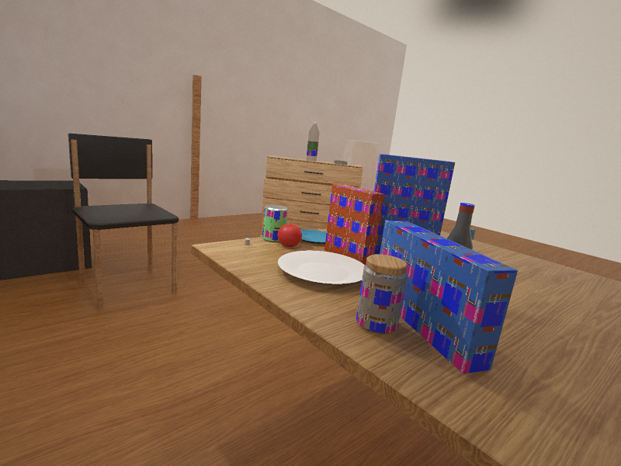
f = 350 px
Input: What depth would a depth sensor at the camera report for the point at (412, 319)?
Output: 69.0 cm
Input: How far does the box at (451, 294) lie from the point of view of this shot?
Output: 59.0 cm
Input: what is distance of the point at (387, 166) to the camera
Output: 99.6 cm
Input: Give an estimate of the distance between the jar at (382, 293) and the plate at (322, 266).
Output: 34.2 cm
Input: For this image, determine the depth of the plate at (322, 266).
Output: 95.8 cm
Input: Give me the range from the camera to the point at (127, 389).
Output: 130.3 cm
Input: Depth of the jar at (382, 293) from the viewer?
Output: 63.1 cm
